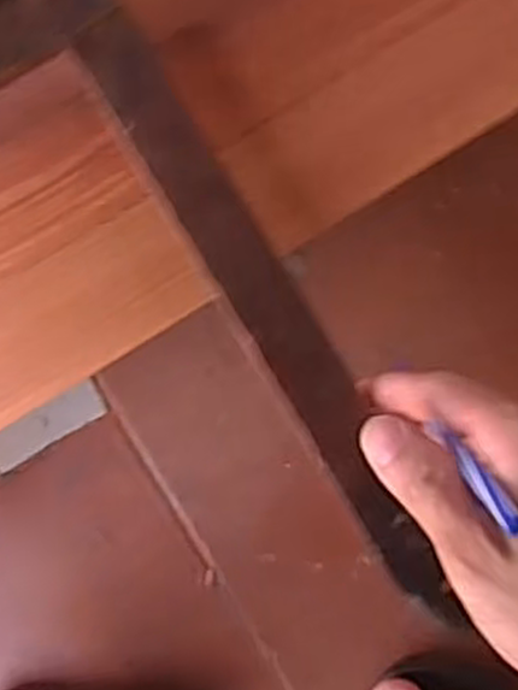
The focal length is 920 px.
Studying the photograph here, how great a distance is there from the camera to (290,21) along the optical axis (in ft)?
1.24

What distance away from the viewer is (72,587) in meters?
0.51

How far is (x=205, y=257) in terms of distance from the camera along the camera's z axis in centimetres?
36.6

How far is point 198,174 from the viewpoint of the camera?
1.204 ft

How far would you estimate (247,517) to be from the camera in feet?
1.67

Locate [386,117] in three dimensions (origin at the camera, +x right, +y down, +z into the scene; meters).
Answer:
(0.054, -0.097, 0.382)

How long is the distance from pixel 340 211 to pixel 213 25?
0.312 ft

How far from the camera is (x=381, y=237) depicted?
0.48 meters

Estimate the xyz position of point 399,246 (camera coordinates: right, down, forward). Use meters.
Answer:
(0.074, -0.053, 0.485)

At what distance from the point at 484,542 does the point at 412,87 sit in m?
0.18

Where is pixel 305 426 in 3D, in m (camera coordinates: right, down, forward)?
(0.018, 0.031, 0.375)

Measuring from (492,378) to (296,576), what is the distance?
0.15m

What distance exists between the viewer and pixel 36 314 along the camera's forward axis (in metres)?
0.39

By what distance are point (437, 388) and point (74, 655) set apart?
0.28 metres

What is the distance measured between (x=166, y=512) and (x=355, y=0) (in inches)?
11.05

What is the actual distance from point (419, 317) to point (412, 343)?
14mm

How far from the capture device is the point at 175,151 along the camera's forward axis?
14.35 inches

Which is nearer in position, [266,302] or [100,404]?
[266,302]

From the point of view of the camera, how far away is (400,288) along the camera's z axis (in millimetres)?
489

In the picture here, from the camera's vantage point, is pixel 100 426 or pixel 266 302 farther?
pixel 100 426

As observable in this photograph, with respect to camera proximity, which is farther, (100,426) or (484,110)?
(100,426)
